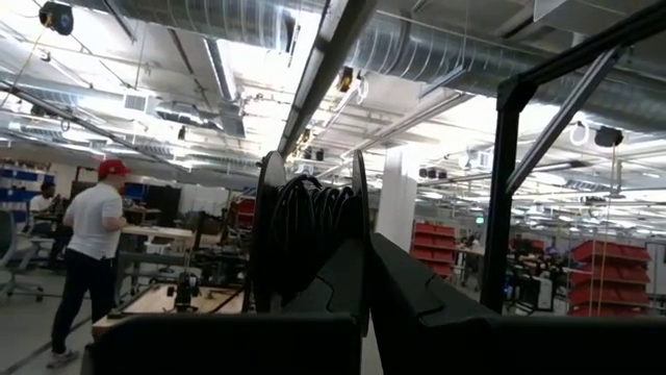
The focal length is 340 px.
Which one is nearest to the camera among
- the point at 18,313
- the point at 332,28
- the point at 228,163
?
the point at 332,28

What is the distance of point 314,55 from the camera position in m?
1.908

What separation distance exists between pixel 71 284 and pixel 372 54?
2.977 metres

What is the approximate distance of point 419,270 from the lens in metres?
0.076

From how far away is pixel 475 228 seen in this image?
5.364m

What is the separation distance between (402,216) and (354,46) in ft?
12.465

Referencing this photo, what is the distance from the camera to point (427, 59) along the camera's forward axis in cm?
254.3

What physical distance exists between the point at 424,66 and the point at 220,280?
2.415 m

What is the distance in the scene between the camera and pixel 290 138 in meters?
3.762

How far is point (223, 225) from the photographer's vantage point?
11.535 ft

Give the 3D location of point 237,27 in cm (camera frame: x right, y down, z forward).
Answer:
(-66.8, -111.7, 230.0)

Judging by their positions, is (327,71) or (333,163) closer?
(327,71)

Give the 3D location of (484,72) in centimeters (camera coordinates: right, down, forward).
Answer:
(117.8, -92.9, 264.0)

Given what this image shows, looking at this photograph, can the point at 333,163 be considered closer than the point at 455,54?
No

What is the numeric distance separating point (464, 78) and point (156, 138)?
15.540 feet

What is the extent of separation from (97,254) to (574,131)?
471.9 cm

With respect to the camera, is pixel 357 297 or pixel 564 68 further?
pixel 564 68

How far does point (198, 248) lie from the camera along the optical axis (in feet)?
10.406

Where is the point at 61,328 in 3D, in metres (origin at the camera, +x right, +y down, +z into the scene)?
(-2.203, 1.115, 2.686)

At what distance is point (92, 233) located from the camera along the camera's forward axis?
8.653ft

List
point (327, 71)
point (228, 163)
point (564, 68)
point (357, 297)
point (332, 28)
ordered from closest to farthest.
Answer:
1. point (357, 297)
2. point (564, 68)
3. point (332, 28)
4. point (327, 71)
5. point (228, 163)

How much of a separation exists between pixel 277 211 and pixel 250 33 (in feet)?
8.380

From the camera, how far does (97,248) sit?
2.656 metres
